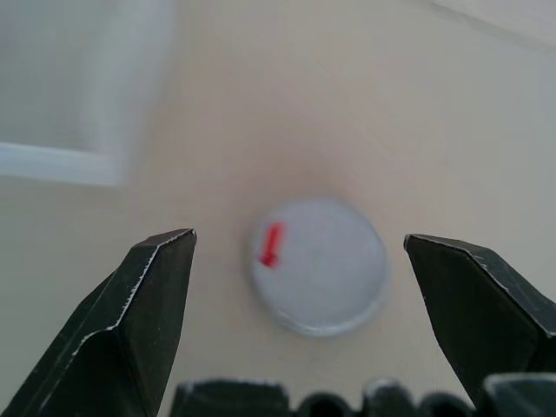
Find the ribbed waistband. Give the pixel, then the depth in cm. not visible
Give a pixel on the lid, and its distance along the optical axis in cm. (321, 265), 13.9cm
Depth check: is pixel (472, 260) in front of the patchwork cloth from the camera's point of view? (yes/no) can't see any patchwork cloth
